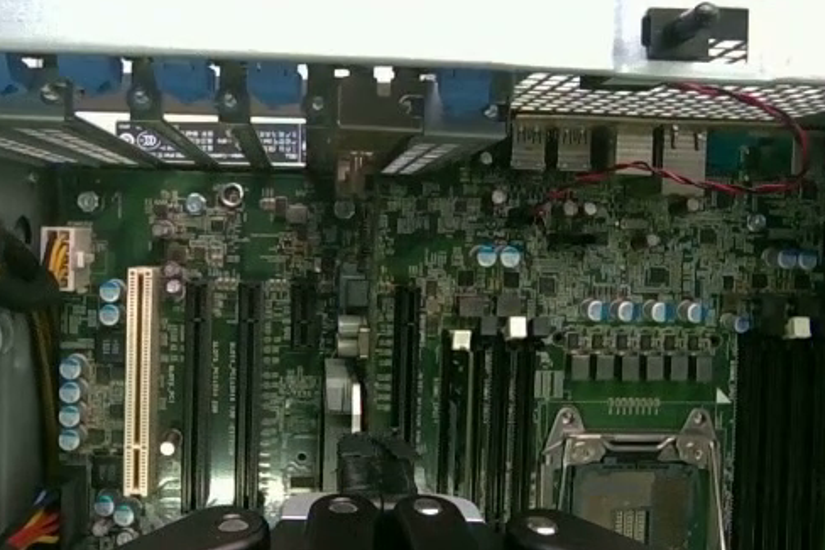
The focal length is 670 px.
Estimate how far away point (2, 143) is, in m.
0.19
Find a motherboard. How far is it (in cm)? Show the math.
Location: (543, 332)
Opposite edges: (62, 344), (738, 361)
Apparent size = sqrt((738 - 62)**2 + (361 - 344)**2) = 676 px
True size ~ 27.4 cm
Depth = focal length * true size / apparent size = 670 * 27.4 / 676 = 27.2 cm
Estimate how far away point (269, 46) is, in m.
0.11
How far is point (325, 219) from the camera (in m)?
0.27
